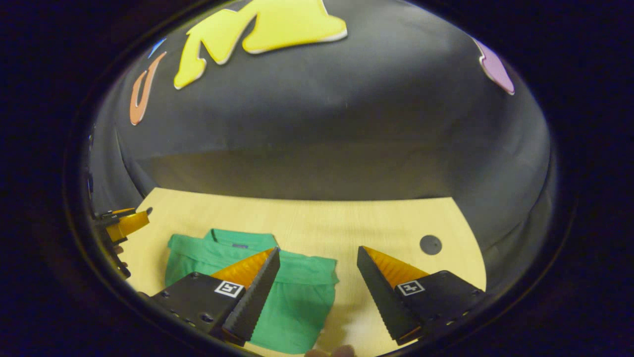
Prompt: So which is further, the spot at (429,106) or the spot at (210,113)?
Response: the spot at (210,113)

Prompt: I want to know how far the spot at (372,82) is from the camera.
Response: 179 mm

Prompt: Hey, which is nearer the camera, the spot at (363,99) or the spot at (266,122)?
Response: the spot at (363,99)

Prompt: Please verify whether the lens is less than 520 mm from the spot at (294,124).
Response: yes

Prompt: What distance is the spot at (283,105) from the camera at?
Response: 224 mm

